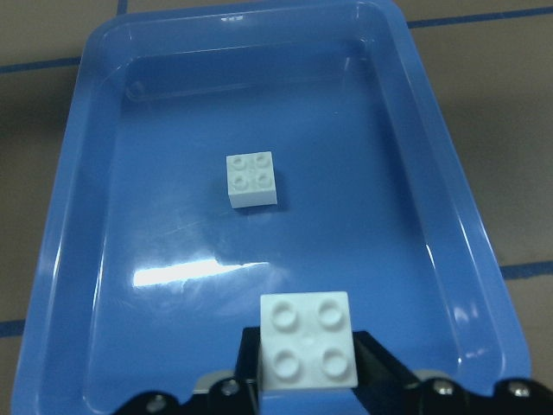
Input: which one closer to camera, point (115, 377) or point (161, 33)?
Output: point (115, 377)
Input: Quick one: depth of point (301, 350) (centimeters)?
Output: ~13.8 centimetres
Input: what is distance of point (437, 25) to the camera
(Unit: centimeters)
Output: ~36.8 centimetres
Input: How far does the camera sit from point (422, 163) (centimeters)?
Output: ~27.5 centimetres
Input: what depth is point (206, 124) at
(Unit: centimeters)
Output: ~32.1 centimetres
